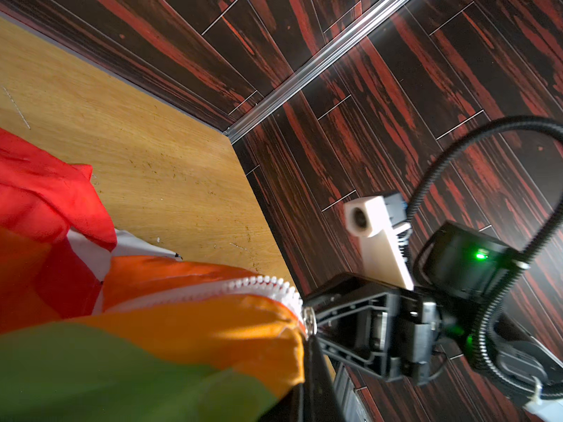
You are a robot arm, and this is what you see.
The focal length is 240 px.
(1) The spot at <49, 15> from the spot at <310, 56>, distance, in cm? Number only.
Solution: 53.0
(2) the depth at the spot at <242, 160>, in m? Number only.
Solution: 0.794
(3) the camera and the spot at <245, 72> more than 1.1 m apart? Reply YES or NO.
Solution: NO.
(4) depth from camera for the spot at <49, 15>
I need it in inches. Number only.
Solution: 15.0
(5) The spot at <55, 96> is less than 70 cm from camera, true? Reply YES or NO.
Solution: YES.
